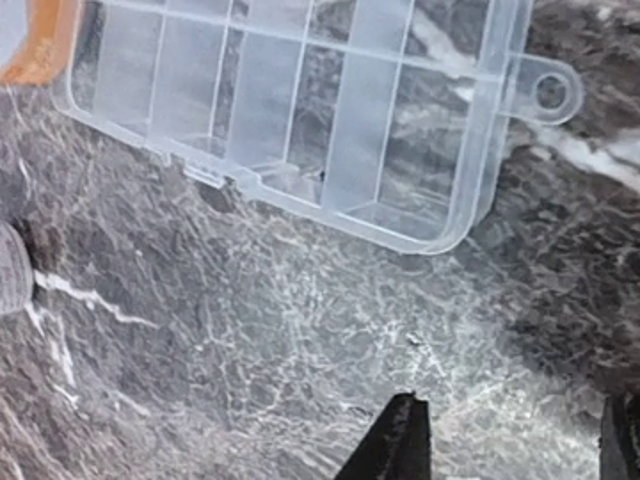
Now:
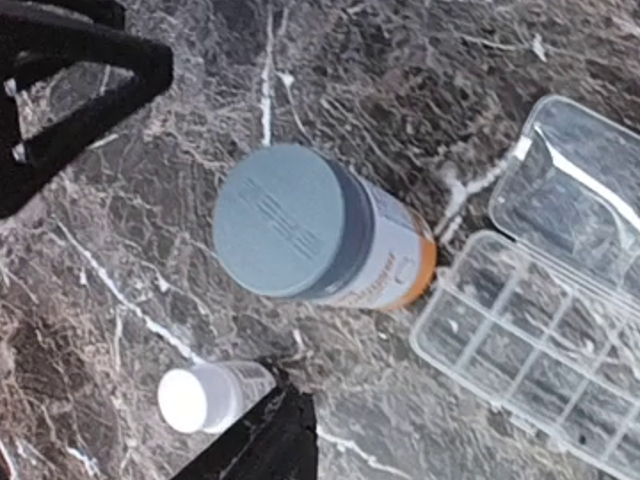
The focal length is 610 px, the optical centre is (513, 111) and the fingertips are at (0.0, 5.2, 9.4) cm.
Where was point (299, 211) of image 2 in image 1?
out of view
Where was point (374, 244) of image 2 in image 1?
out of view
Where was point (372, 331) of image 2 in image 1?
[67, 116]
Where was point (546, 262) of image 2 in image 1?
out of view
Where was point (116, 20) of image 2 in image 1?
out of view
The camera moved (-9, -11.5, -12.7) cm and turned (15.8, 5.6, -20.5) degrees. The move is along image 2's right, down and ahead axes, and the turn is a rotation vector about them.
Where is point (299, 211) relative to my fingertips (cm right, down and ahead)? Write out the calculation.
Same point in image 1: out of view, so can't triangulate
Estimated depth ≈ 18.4 cm
Right of the camera ≈ -6.8 cm
Down from the camera ≈ 3.2 cm
Offset = (right, down, depth) − fingertips = (-6.8, 3.2, 18.4) − (0.0, 5.2, 9.4) = (-6.8, -2.0, 9.0) cm
Between the fingers? no
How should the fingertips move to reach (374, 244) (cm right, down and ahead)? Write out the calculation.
Same point in image 1: out of view, so can't triangulate
Estimated depth ≈ 20.3 cm
Right of the camera ≈ -4.8 cm
Down from the camera ≈ 4.6 cm
Offset = (right, down, depth) − fingertips = (-4.8, 4.6, 20.3) − (0.0, 5.2, 9.4) = (-4.8, -0.6, 10.9) cm
Between the fingers? no
